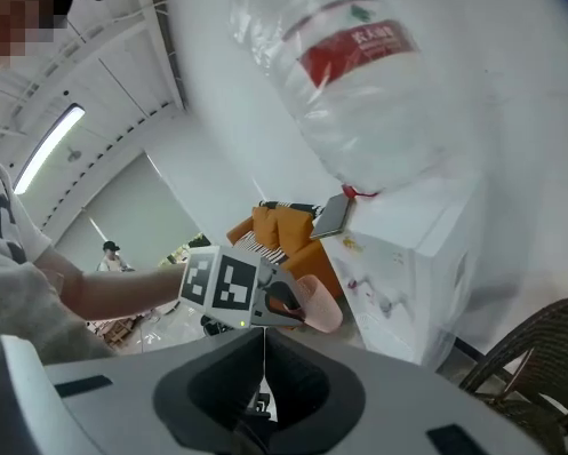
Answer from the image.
Does this frame include the dispenser? Yes or no?
=> Yes.
Less than 0.19 m between the lens and point 402,312? Yes or no?
=> No.
Point to the cup.
=> 317,305
What's the camera depth reading for point 261,237?
=> 1.71 m.
